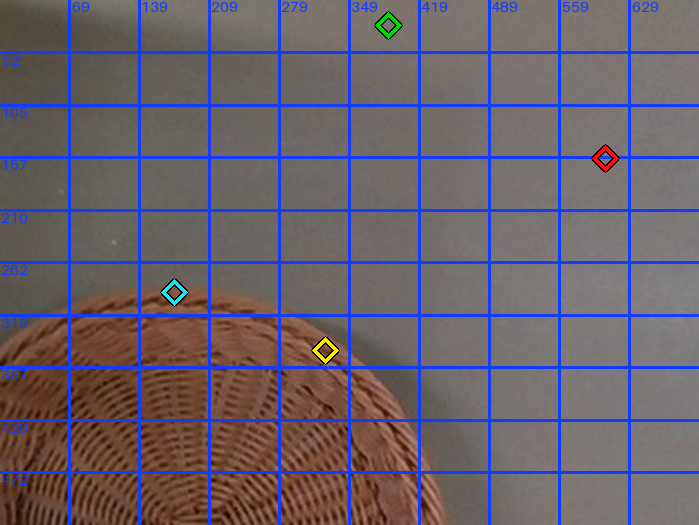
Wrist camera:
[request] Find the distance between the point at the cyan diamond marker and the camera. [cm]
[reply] 48.3 centimeters
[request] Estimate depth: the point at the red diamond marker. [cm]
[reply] 50.4 centimeters
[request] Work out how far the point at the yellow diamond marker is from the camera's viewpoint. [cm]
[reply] 47.0 centimeters
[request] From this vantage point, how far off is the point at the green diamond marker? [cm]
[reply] 52.7 centimeters
